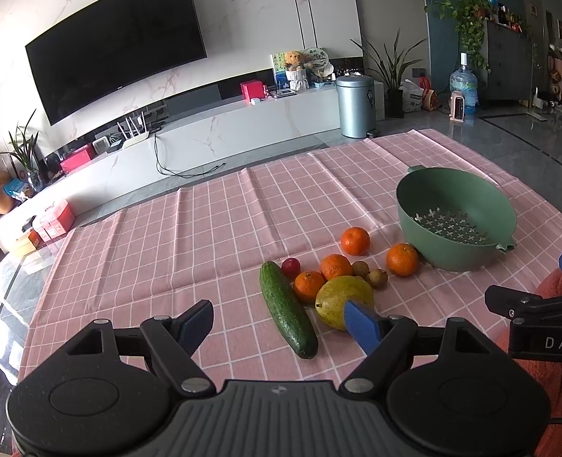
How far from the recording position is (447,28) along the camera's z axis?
176.1 cm

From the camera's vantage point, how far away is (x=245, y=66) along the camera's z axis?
1.699 meters

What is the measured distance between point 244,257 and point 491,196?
42.3 centimetres

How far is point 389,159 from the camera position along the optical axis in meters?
0.620

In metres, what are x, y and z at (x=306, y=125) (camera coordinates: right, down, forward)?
(0.178, -0.711, 1.823)

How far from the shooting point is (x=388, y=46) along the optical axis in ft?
5.983

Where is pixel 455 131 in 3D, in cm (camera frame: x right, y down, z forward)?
(130.5, -74.0, 168.9)

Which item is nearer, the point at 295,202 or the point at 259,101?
the point at 295,202

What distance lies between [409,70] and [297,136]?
1.305 m

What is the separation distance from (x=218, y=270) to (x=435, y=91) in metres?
2.745

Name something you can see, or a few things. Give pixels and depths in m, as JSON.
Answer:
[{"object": "tablecloth", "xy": [202, 232], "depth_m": 0.515}, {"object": "cucumber", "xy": [287, 309], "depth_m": 0.312}, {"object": "yellow-green pear-like fruit", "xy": [336, 295], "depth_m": 0.288}, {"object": "green colander bowl", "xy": [500, 205], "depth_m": 0.340}]

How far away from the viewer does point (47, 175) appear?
1596 mm

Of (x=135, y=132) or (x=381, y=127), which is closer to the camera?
(x=135, y=132)

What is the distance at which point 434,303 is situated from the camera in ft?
1.025

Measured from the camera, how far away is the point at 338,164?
633mm

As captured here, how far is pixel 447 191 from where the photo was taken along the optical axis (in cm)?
41.8

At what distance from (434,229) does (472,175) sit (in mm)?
118
